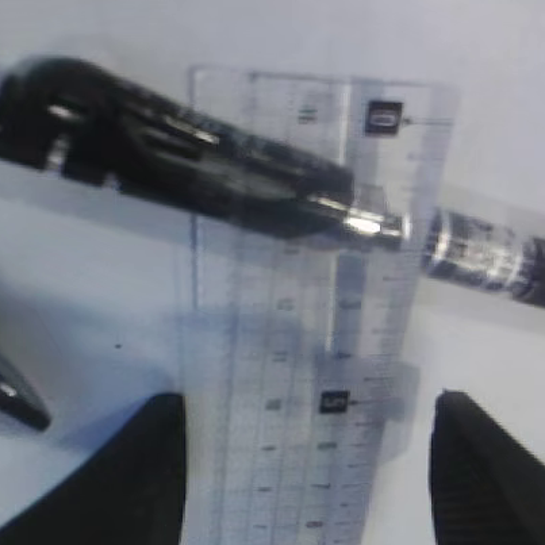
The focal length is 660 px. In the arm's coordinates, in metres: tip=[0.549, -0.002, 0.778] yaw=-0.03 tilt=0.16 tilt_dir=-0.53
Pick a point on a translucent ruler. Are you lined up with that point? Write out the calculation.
Translucent ruler: pixel (311, 369)
Going straight down, the gripper lands at: (307, 434)
Error right in the picture ≈ 0.001 m
Error up in the picture ≈ 0.013 m
Picture right, in the arm's axes = (cos(yaw), sin(yaw)) = (cos(-0.03), sin(-0.03)) = (1.000, -0.030)
Picture up, in the arm's axes = (-sin(yaw), cos(yaw)) = (0.030, 1.000)
Move = error right × picture right + error up × picture up = 0.001 × (1.000, -0.030) + 0.013 × (0.030, 1.000) = (0.001, 0.013) m
New position = tip + move = (0.549, -0.002) + (0.001, 0.013) = (0.550, 0.011) m
Distance to move = √(0.001² + 0.013²) = 0.013 m
Lined up (within 0.02 m)? 0.013 < 0.02, so yes
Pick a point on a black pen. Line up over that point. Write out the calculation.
Black pen: pixel (202, 153)
Going straight down, the gripper lands at: (307, 434)
Error right in the picture ≈ -0.017 m
Error up in the picture ≈ 0.055 m
Picture right, in the arm's axes = (cos(yaw), sin(yaw)) = (cos(-0.03), sin(-0.03)) = (1.000, -0.030)
Picture up, in the arm's axes = (-sin(yaw), cos(yaw)) = (0.030, 1.000)
Move = error right × picture right + error up × picture up = -0.017 × (1.000, -0.030) + 0.055 × (0.030, 1.000) = (-0.015, 0.056) m
New position = tip + move = (0.549, -0.002) + (-0.015, 0.056) = (0.534, 0.054) m
Distance to move = √((-0.015)² + 0.056²) = 0.058 m
Already lined up (within 0.02 m)? 0.058 ≥ 0.02, so no
